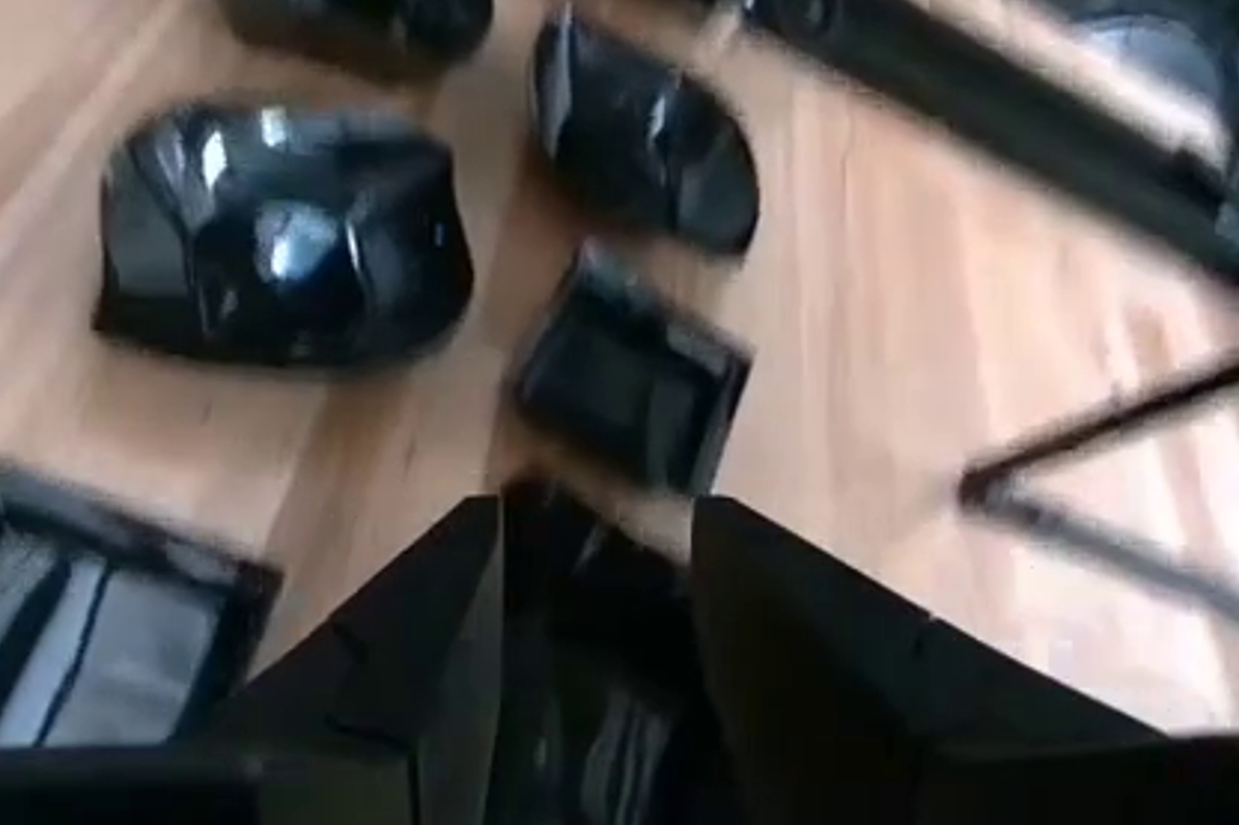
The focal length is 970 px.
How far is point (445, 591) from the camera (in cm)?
7.9
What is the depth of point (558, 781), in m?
0.19
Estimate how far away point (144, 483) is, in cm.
20.8
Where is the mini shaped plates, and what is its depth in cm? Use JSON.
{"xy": [278, 233], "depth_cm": 22.7}
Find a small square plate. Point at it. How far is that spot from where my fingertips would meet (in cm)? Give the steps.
Where the fingertips would meet: pixel (609, 532), depth ≈ 10.9 cm
Small square plate: pixel (629, 367), depth ≈ 26.8 cm
Forward = object depth - fingertip depth = 26.8 - 10.9 = 15.9 cm
Right of the fingertips ≈ 2.1 cm
Down from the fingertips ≈ -1.8 cm
Straight-line distance = √(forward² + right² + down²) = √(15.9² + 2.1² + (-1.8)²) = 16.1 cm
